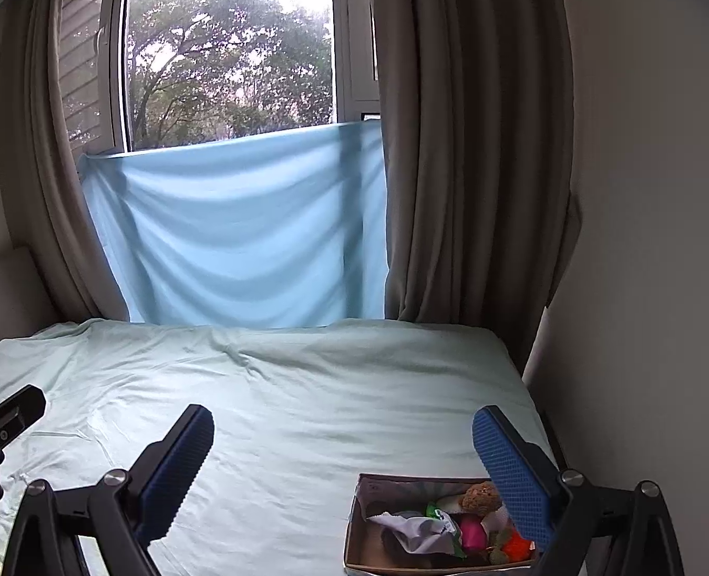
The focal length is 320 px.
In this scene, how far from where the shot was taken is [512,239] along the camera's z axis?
36.25 inches

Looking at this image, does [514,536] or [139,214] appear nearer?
[514,536]

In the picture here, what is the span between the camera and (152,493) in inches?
2.43

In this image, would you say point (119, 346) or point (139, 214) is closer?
point (119, 346)

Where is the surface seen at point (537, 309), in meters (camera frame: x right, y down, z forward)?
(0.622, 0.062, 0.964)

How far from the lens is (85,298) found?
0.976 metres

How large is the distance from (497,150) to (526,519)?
3.053 feet

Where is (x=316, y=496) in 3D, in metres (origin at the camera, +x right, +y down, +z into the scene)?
(-0.069, 0.394, 0.517)

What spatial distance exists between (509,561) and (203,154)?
1.332 metres

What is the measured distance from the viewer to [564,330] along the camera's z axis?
0.832 meters

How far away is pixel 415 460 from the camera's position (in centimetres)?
58.5

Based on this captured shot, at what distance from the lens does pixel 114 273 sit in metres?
1.099

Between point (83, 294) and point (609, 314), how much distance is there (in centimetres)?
178.2

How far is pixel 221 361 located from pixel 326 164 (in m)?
0.693

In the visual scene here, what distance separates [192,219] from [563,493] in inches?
48.15

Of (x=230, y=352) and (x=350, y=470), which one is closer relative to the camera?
(x=350, y=470)

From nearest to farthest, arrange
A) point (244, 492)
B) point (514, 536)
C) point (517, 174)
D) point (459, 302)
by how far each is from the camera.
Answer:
point (514, 536) < point (244, 492) < point (517, 174) < point (459, 302)

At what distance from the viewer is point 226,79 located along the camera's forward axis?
2.958 ft

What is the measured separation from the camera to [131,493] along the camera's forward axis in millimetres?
58

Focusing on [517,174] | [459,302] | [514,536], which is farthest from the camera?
[459,302]

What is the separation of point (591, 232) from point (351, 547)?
0.941 metres

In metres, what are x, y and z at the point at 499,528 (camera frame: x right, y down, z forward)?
(0.252, 0.394, 0.387)

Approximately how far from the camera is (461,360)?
0.820m
